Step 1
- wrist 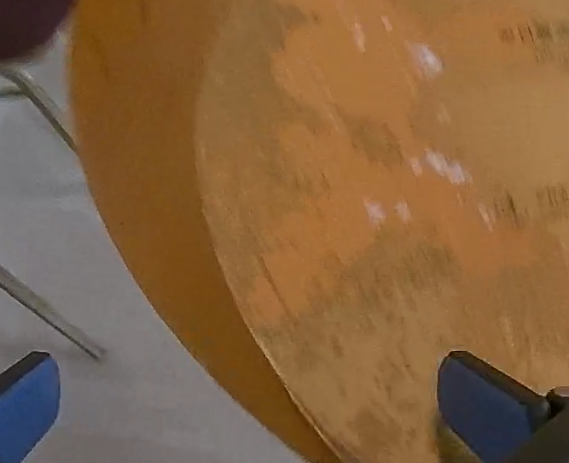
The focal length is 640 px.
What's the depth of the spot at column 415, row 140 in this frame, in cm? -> 22.7
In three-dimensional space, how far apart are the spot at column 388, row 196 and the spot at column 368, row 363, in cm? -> 5.9
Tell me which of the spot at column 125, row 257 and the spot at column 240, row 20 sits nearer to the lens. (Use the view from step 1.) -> spot at column 240, row 20
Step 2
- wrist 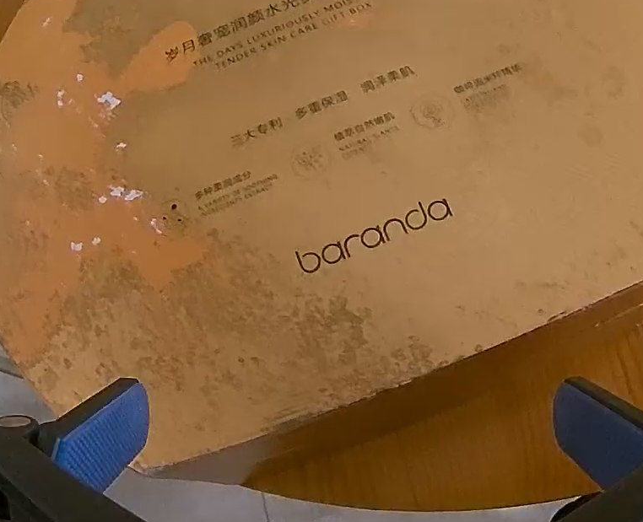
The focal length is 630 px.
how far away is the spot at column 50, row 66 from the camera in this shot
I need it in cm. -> 28.9
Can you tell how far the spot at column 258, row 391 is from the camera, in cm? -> 21.8
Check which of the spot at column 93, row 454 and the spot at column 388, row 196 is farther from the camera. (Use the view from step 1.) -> spot at column 93, row 454
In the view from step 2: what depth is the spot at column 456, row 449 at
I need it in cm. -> 28.1
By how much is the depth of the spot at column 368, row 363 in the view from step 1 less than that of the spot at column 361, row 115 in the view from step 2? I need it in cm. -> 4.4
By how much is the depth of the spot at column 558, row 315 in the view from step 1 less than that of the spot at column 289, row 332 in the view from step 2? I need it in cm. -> 3.2
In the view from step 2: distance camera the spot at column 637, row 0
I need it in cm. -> 22.9
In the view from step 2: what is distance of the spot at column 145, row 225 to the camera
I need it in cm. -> 24.7
